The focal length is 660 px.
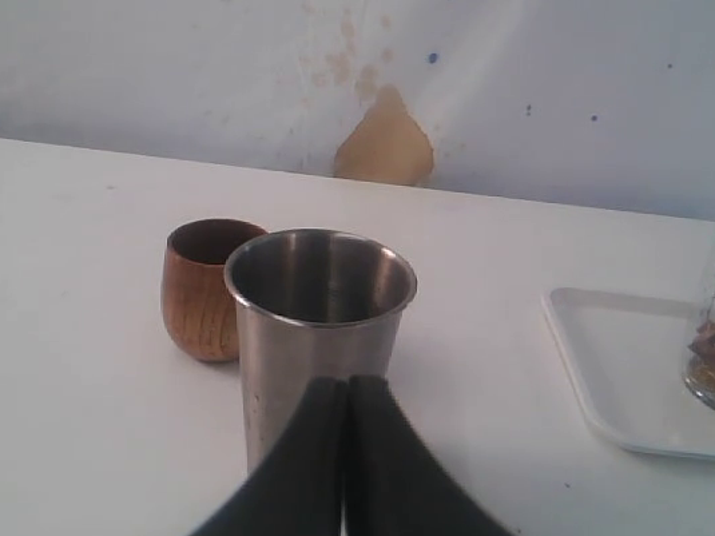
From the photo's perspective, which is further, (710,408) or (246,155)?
(246,155)

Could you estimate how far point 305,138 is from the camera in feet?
2.499

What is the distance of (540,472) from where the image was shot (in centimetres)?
37.9

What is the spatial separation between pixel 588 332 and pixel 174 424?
0.310m

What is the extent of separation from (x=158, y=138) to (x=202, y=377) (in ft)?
1.459

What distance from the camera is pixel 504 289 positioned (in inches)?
21.90

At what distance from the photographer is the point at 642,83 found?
0.706 metres

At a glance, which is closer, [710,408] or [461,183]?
[710,408]

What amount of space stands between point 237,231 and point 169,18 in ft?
1.240

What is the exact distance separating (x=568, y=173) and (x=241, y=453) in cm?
54.5

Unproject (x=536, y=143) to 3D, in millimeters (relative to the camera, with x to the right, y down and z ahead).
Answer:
(202, -141, 746)

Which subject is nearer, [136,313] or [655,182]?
[136,313]

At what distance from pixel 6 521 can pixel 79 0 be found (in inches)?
22.76

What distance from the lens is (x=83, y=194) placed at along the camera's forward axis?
623mm

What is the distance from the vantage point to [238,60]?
721 mm

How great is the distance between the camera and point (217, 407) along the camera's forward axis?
1.280ft

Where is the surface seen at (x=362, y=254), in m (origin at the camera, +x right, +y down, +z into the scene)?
(0.003, -0.007, 0.340)

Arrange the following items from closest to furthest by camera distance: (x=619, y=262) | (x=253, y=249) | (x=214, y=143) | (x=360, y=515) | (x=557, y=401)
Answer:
(x=360, y=515), (x=253, y=249), (x=557, y=401), (x=619, y=262), (x=214, y=143)

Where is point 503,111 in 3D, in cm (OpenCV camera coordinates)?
(16.2, -17.4, 73.1)

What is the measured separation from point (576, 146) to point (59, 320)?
566 mm

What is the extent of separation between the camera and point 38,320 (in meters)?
0.441

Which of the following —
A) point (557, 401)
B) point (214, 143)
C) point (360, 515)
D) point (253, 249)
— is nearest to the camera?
point (360, 515)

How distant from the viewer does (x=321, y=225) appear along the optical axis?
626mm
